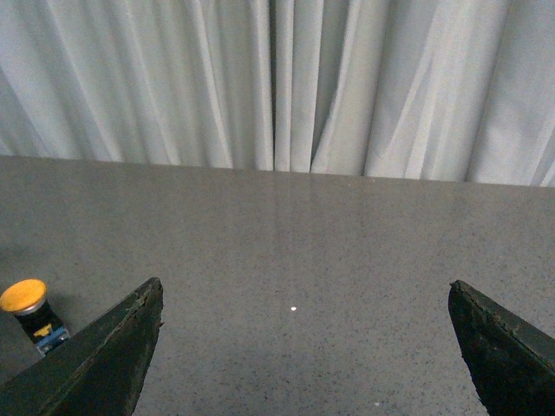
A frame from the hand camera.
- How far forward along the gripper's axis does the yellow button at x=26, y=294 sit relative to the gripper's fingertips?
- ~0.167 m
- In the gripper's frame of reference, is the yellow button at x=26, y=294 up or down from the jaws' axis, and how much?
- 0.163 m down
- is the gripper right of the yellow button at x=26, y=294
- Yes
